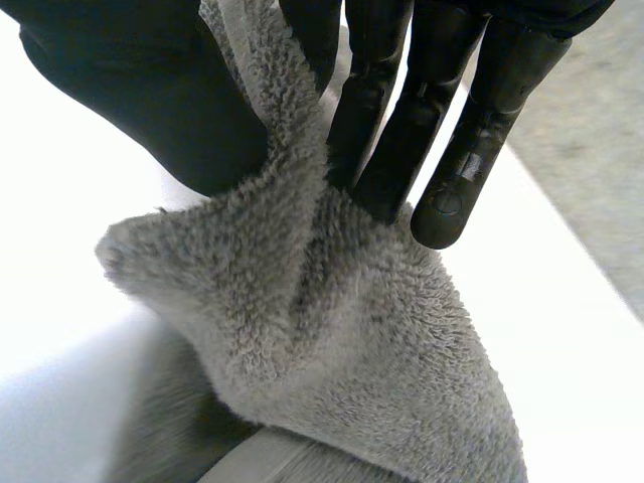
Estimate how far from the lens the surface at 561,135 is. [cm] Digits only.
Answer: 61.8
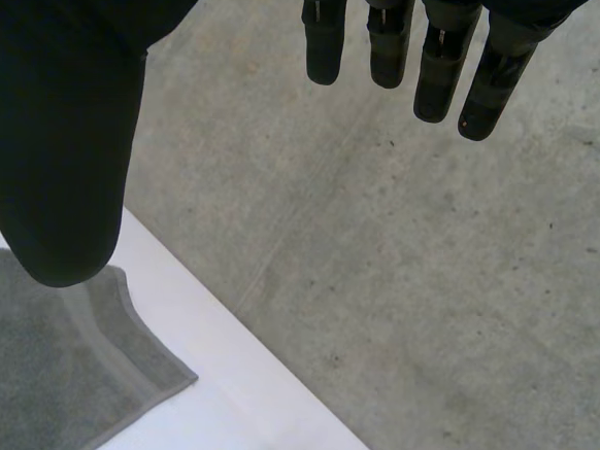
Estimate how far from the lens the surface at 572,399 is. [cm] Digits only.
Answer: 53.6
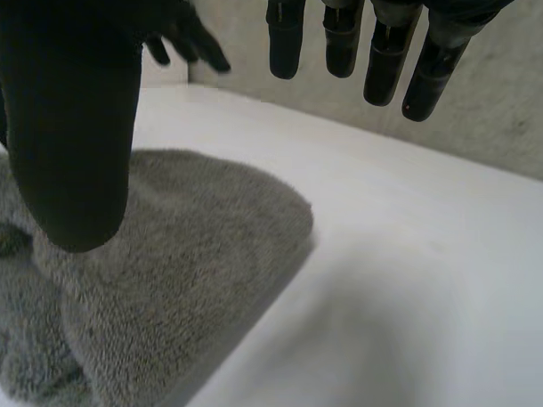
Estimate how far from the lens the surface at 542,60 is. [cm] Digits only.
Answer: 50.8
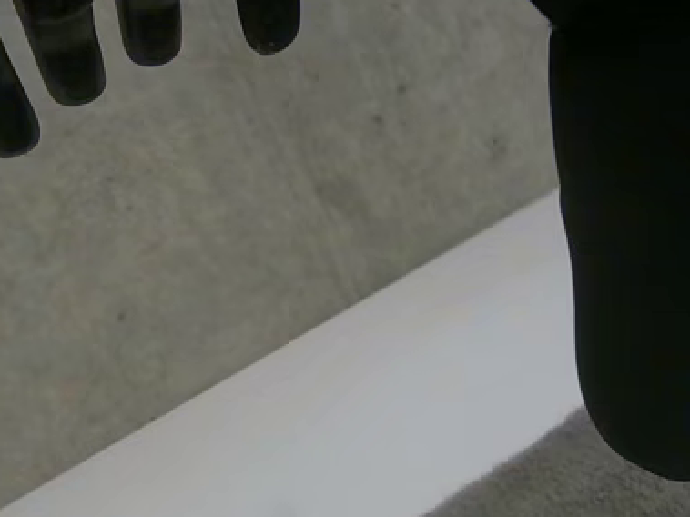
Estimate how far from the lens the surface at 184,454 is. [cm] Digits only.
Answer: 54.0
